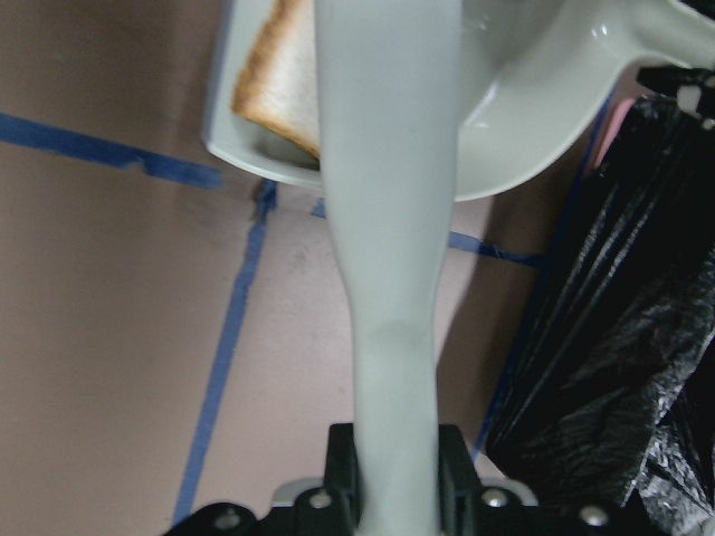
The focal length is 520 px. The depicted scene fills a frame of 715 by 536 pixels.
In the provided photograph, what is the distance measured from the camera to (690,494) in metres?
0.426

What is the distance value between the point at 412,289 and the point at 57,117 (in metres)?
0.155

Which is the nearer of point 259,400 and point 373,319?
point 373,319

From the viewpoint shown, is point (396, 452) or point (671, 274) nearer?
point (396, 452)

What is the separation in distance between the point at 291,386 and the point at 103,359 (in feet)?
0.342

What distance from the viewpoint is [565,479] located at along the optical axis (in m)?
0.360

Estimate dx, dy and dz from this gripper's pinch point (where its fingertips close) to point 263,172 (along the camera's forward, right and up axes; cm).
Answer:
(7.1, -5.6, 10.1)

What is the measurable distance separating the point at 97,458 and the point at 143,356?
0.057 metres

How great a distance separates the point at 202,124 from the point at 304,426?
0.186 m

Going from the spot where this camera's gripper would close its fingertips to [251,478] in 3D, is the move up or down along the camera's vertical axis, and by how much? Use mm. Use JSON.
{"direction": "down", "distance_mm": 67}

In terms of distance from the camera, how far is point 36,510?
0.246 metres

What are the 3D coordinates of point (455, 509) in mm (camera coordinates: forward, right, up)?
(112, 21, -52)

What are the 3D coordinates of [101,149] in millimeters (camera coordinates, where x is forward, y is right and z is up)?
(209, -105, 49)

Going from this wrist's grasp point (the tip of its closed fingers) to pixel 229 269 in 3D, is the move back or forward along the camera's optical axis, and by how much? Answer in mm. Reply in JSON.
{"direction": "forward", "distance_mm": 97}

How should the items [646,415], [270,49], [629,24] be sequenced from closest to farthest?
[270,49] < [629,24] < [646,415]

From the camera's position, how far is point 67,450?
0.244 m

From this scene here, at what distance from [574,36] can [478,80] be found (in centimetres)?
5.2

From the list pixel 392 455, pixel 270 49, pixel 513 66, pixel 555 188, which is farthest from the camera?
pixel 555 188

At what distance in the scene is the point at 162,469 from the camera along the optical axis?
27.5cm

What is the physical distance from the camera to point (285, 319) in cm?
28.4

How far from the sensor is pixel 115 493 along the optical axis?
0.265 meters

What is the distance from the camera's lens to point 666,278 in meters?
0.334

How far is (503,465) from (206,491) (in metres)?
0.232

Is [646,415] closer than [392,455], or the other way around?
[392,455]

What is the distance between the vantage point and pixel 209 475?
0.292 meters

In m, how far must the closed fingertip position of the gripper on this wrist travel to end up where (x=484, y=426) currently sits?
0.281

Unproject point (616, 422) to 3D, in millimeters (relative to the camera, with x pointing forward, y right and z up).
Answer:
(339, 168, -100)
